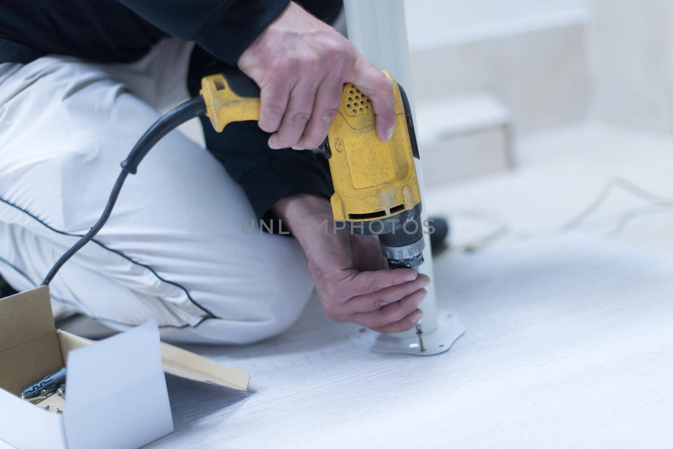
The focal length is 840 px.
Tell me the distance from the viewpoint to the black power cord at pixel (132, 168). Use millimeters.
842
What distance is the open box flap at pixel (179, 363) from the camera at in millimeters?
902
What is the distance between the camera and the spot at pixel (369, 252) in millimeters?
1010
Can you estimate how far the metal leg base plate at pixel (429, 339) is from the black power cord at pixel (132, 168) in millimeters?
374
